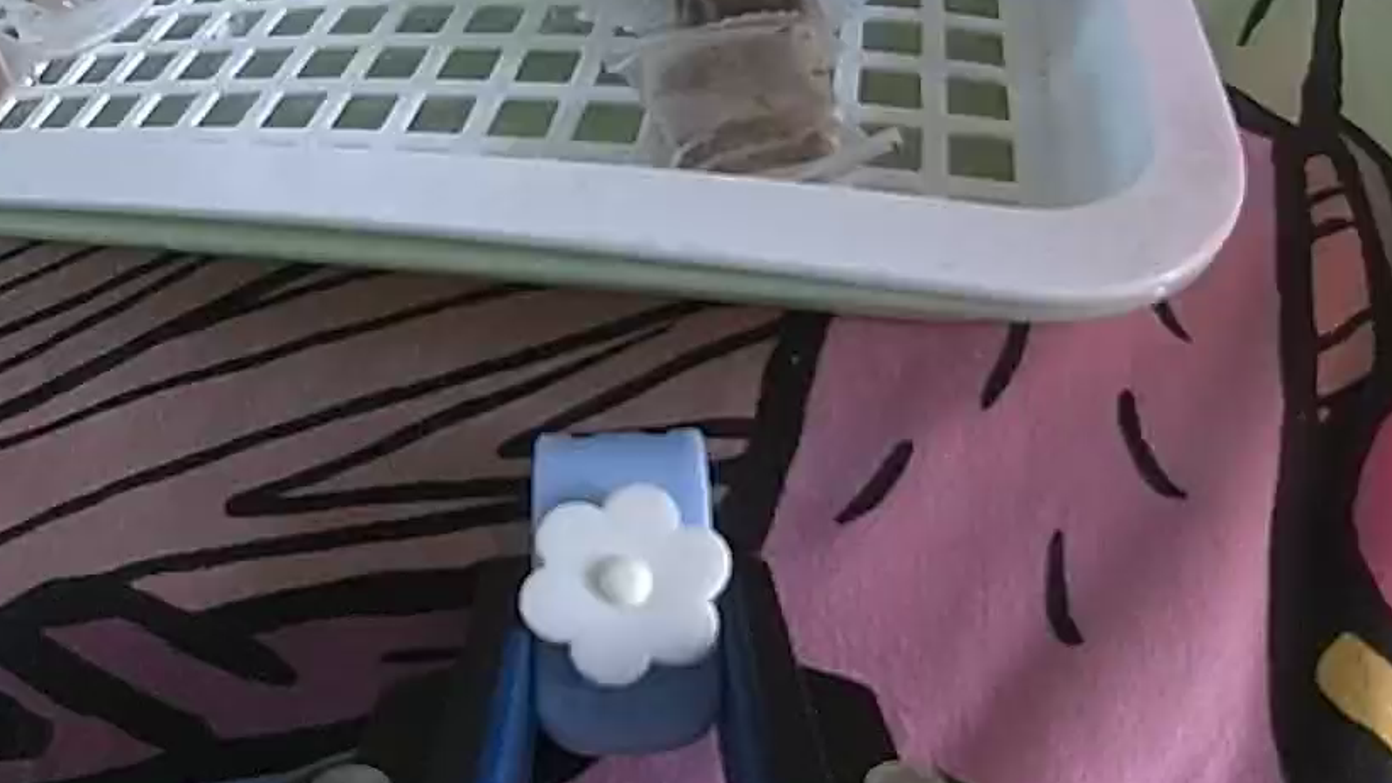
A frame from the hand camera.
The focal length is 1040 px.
Which way in the image, up or down, should the robot move the white slotted tray seen at column 361, row 68 to put it at the white flower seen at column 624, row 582?
down
If you use the white slotted tray seen at column 361, row 68 as a reference, is the white flower on the left or the right in the photo?
right
Based on the image, is the white flower less than 30 mm across? Answer yes or no.
yes
Destination is the white flower. Moving the white slotted tray seen at column 361, row 68 there: closer to the camera or farther from the camera?
closer
